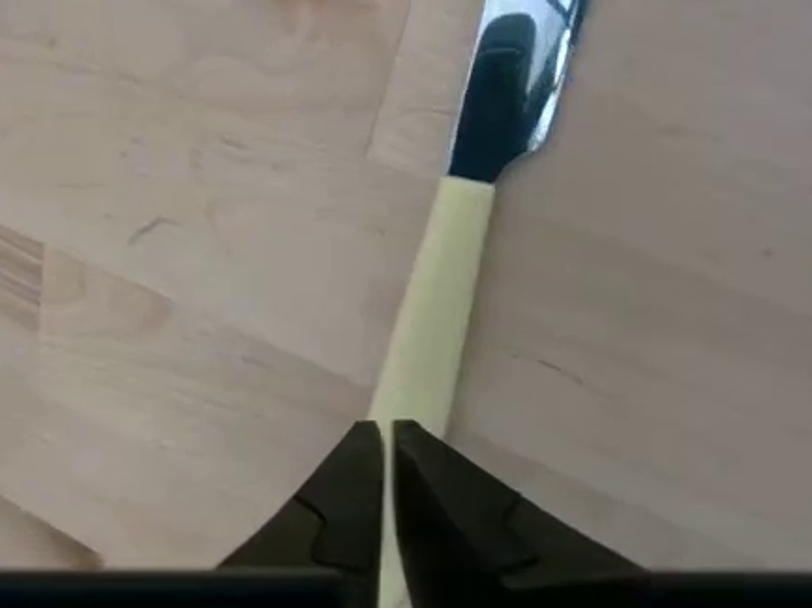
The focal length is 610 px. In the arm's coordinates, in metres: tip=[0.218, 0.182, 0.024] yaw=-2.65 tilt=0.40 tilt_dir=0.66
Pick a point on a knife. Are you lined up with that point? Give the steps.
Knife: at (443, 282)
Where the gripper would land: (413, 390)
Offset right in the image: about 0.005 m
Offset up in the image: about 0.024 m
Image right, in the arm's axes = (cos(yaw), sin(yaw)) = (cos(-2.65), sin(-2.65)) = (-0.882, -0.472)
Image up, in the arm's axes = (-sin(yaw), cos(yaw)) = (0.472, -0.882)
Move = offset right * image right + offset up * image up = 0.005 * (-0.882, -0.472) + 0.024 * (0.472, -0.882) = (0.007, -0.024) m
Target = tip + move = (0.218, 0.182) + (0.007, -0.024) = (0.225, 0.158) m
Length of the move = sqrt(0.007^2 + (-0.024)^2) = 0.025 m
Lined up (within 0.02 m)? 0.025 >= 0.02, so no
